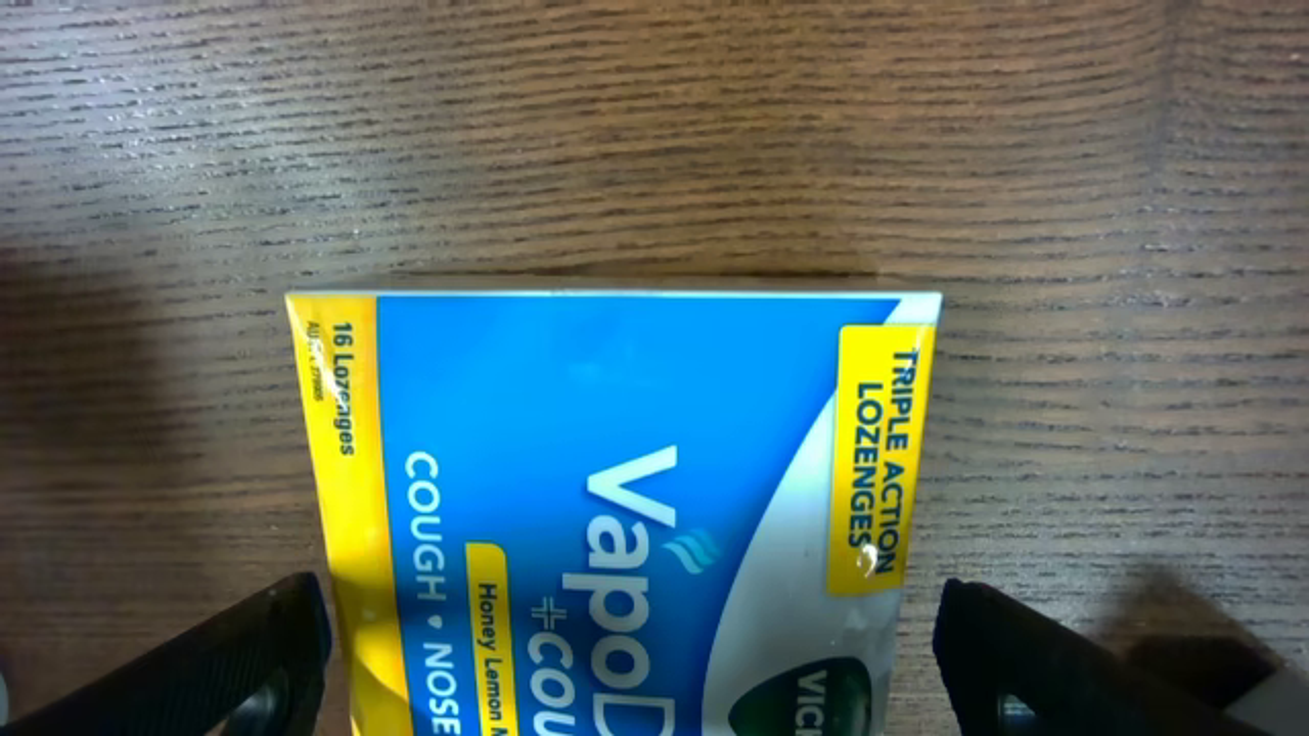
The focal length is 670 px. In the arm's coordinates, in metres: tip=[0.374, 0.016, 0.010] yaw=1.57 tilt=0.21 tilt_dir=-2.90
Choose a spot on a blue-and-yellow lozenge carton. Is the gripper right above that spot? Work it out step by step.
Blue-and-yellow lozenge carton: pixel (612, 510)
Going straight down, the gripper lands at: (647, 609)
Error right in the image ≈ -0.004 m
Error up in the image ≈ 0.019 m
Image right, in the arm's axes = (cos(yaw), sin(yaw)) = (cos(1.57), sin(1.57)) = (0.001, 1.000)
Image up, in the arm's axes = (-sin(yaw), cos(yaw)) = (-1.000, 0.001)
Move = error right * image right + error up * image up = -0.004 * (0.001, 1.000) + 0.019 * (-1.000, 0.001) = (-0.019, -0.004) m
New position = tip + move = (0.374, 0.016) + (-0.019, -0.004) = (0.355, 0.012) m
Length of the move = sqrt((-0.019)^2 + (-0.004)^2) = 0.019 m
Lined up (within 0.02 m)? 0.019 < 0.02, so yes
